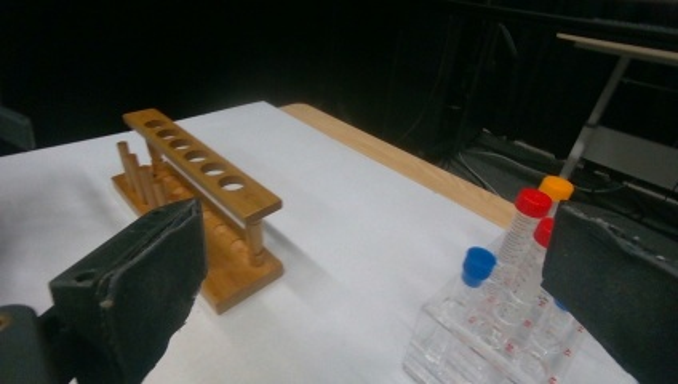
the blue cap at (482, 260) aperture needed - 0.6in
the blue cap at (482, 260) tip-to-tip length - 0.8in
